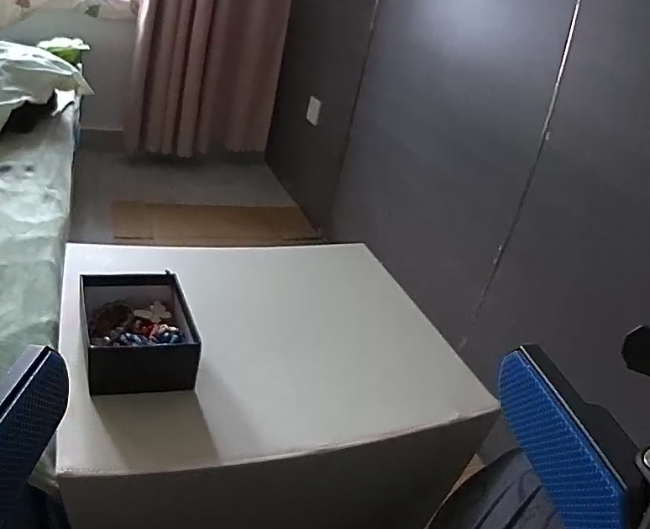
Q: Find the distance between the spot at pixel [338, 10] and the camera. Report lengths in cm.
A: 157.3 centimetres
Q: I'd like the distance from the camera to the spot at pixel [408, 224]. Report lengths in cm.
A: 130.1 centimetres
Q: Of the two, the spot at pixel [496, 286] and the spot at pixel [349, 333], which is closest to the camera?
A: The spot at pixel [349, 333]
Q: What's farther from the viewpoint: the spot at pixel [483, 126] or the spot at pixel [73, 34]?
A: The spot at pixel [73, 34]
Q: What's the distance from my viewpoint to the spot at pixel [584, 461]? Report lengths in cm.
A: 8.3 centimetres
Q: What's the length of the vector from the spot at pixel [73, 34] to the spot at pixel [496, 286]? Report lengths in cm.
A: 173.4 centimetres
